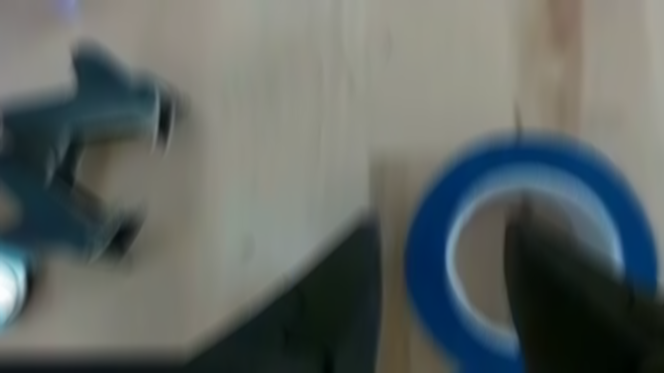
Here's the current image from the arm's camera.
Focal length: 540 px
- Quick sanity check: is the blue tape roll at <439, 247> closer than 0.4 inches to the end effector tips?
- no
